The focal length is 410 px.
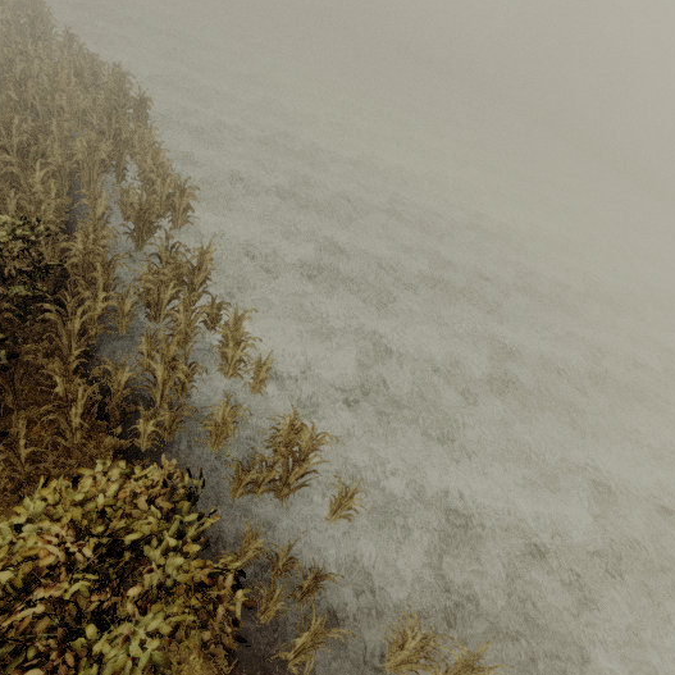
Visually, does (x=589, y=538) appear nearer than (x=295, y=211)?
Yes

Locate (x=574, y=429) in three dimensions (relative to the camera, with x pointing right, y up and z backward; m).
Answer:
(7.37, -2.83, -12.63)

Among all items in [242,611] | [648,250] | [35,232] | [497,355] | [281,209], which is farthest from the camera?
[648,250]

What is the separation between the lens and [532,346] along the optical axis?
49.5ft

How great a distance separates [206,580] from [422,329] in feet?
33.4

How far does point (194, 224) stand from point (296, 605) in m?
11.2

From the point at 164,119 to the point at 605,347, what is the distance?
2175 cm

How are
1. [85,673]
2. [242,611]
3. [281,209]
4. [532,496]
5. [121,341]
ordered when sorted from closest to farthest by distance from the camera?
[85,673] → [242,611] → [121,341] → [532,496] → [281,209]

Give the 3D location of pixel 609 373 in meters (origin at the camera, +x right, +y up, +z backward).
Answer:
(10.53, -1.35, -15.57)

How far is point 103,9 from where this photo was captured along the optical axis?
2655cm

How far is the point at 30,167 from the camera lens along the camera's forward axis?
10.4m

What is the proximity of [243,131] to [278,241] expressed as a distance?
952 cm

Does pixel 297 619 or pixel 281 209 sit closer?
pixel 297 619

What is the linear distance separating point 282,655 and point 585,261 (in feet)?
81.9

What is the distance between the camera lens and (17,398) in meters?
7.63

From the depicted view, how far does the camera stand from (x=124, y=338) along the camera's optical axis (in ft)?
31.7

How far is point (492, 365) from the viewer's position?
13.5 metres

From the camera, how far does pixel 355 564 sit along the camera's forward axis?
26.2 feet

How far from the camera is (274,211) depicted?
15.8 m

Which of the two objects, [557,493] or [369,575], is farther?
[557,493]
